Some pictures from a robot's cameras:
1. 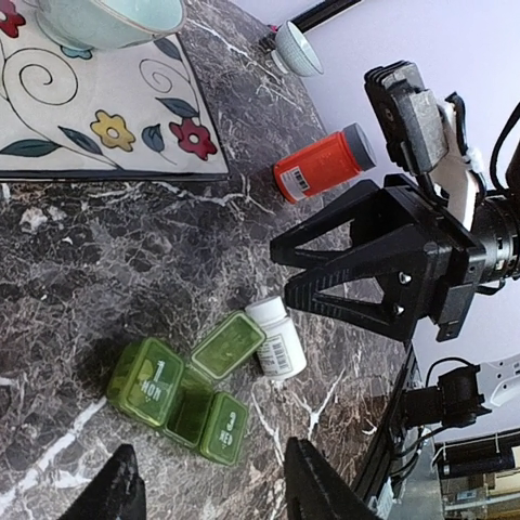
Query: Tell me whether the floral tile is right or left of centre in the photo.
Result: left
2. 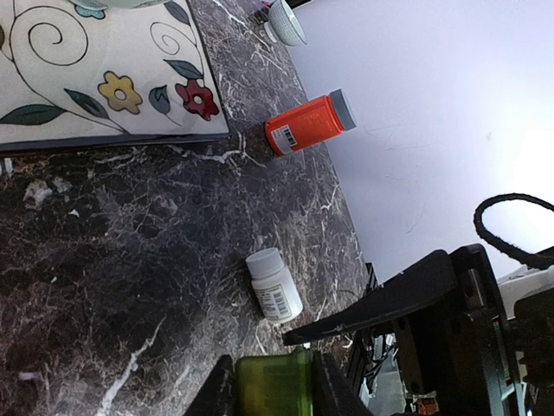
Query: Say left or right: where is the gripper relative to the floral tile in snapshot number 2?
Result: right
